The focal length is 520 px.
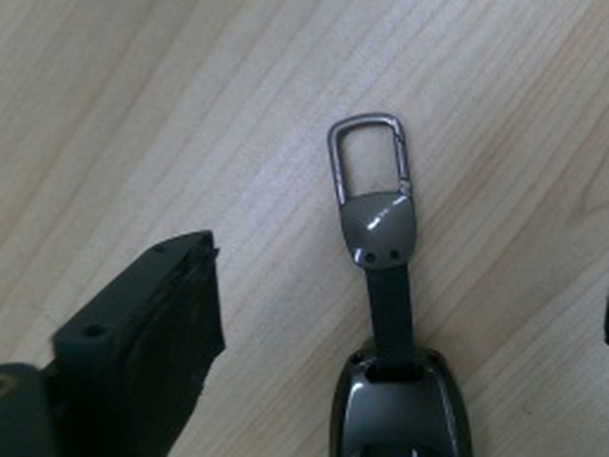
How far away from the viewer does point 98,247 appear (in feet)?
0.561

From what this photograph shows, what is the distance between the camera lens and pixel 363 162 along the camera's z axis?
5.82 inches

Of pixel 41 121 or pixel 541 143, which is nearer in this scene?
pixel 541 143

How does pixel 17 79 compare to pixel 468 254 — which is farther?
pixel 17 79

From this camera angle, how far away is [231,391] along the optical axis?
0.169 meters

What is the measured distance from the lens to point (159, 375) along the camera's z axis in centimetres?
7.8

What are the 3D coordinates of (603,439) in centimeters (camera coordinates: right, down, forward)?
(8.9, 6.3, 14.3)

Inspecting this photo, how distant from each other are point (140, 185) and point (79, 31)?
1.91 inches

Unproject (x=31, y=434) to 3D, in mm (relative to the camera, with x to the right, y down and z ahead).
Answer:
(-29, 22, 59)

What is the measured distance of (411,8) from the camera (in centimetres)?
13.8

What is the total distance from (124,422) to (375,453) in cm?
9.3

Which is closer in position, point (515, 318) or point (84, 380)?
point (84, 380)

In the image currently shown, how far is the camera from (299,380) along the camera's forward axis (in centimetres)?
16.3

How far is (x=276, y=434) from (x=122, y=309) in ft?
0.361

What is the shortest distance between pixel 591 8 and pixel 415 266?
8.4 centimetres

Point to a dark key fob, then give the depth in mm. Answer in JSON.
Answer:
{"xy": [401, 434], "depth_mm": 140}

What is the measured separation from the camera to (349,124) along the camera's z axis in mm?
145

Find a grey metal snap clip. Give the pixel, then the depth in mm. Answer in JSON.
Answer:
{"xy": [368, 159], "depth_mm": 148}

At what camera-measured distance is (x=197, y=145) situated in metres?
0.158
